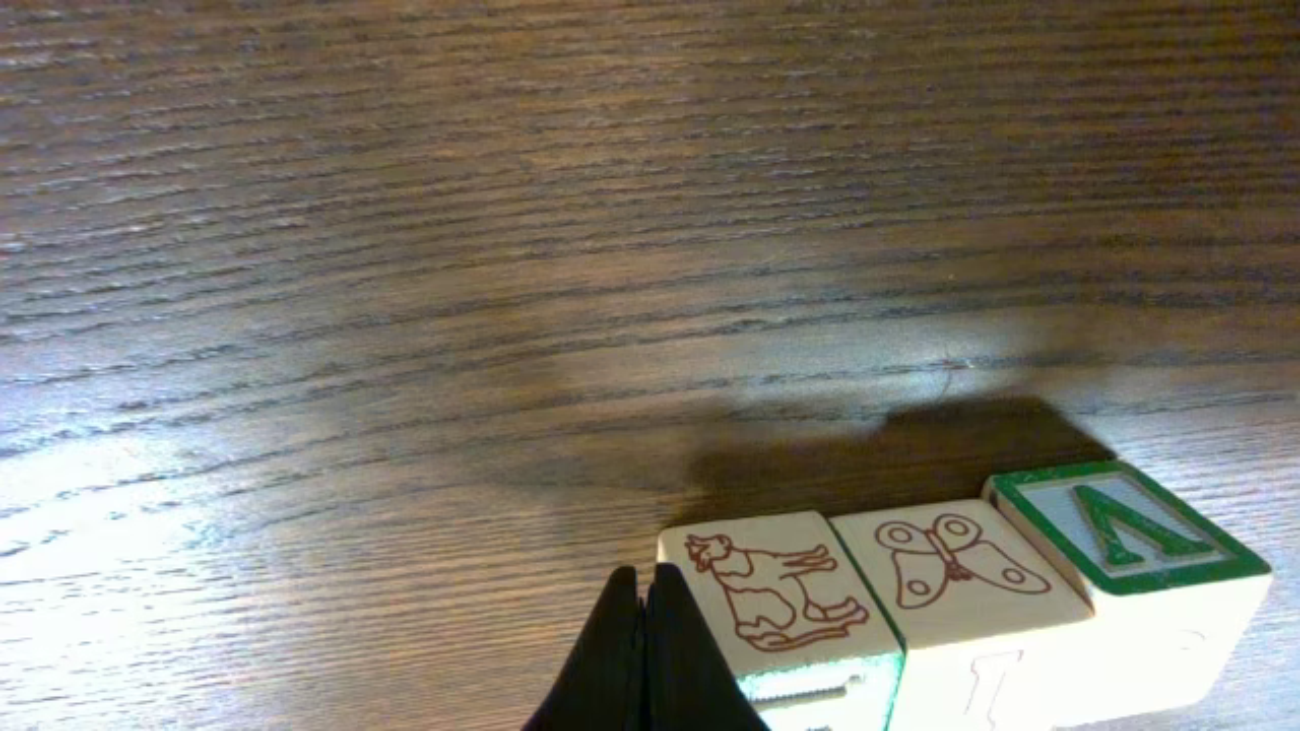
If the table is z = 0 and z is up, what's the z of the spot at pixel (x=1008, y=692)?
Its height is 3.2 centimetres.
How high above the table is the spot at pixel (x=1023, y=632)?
Its height is 3.1 centimetres.
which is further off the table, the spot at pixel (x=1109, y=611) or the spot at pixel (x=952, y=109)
The spot at pixel (x=1109, y=611) is higher.
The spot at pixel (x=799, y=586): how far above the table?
Its height is 1.8 centimetres.
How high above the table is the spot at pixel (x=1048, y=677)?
It's 3.1 centimetres up.
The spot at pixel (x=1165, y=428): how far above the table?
Its height is 0.0 centimetres.
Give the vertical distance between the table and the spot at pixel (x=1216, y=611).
Its height is 3.0 centimetres.
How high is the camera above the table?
The camera is at 8.7 centimetres.
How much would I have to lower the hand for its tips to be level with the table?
I'd estimate 1.9 centimetres.
